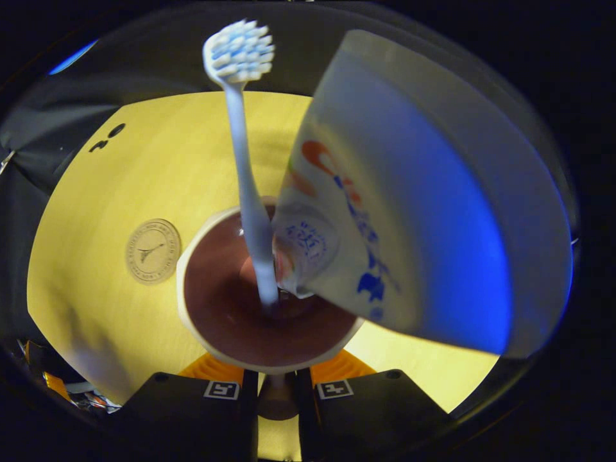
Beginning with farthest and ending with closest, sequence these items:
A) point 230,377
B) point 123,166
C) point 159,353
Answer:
point 123,166
point 159,353
point 230,377

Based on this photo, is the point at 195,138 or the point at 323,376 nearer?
the point at 323,376

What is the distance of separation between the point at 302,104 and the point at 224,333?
1.284 ft

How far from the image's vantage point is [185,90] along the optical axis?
0.297m

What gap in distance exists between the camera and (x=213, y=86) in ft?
0.959

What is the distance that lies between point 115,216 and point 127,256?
0.085m

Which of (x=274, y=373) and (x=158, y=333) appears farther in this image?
(x=158, y=333)

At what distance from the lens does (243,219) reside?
87mm

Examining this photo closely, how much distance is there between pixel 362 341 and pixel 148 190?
0.363 metres

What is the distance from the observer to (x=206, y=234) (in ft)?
0.253

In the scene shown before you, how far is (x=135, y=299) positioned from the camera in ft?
0.591

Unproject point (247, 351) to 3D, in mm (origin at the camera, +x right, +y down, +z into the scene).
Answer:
(-24, 60, 73)

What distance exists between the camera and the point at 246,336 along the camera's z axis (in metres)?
0.085

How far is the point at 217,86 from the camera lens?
0.974 ft

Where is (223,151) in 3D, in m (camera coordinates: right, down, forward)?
(-0.117, -0.133, 0.261)

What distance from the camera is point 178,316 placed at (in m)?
0.183

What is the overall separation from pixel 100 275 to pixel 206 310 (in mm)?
277
